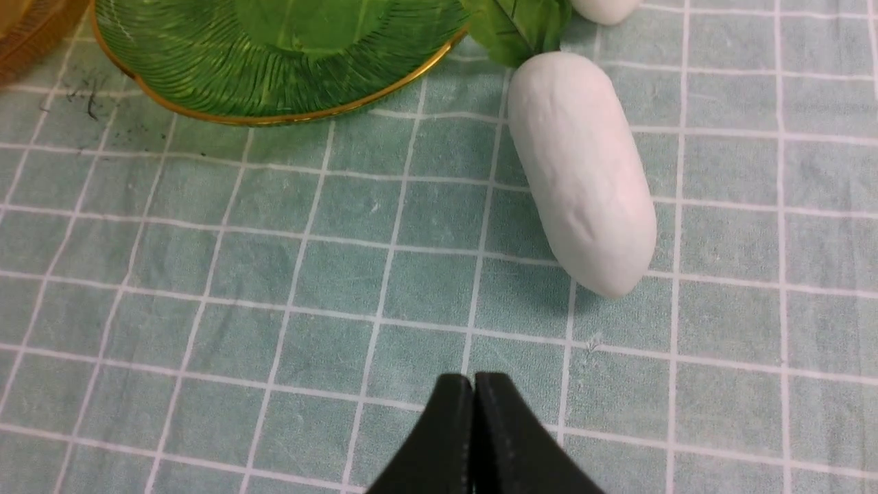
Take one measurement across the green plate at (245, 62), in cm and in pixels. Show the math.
Physical size ≈ 17.8 cm
Edge pixels: (114, 62), (435, 62)
Size in the image = 435 - 114 = 321 px
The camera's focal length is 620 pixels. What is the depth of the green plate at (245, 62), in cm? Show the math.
Depth = focal length × physical size / size in the image = 620 × 17.8 / 321 = 34.4 cm
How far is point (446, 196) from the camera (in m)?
0.331
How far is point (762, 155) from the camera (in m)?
0.317
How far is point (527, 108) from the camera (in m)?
0.292
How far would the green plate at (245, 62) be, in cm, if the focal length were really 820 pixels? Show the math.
Depth = focal length × physical size / size in the image = 820 × 17.8 / 321 = 45.5 cm
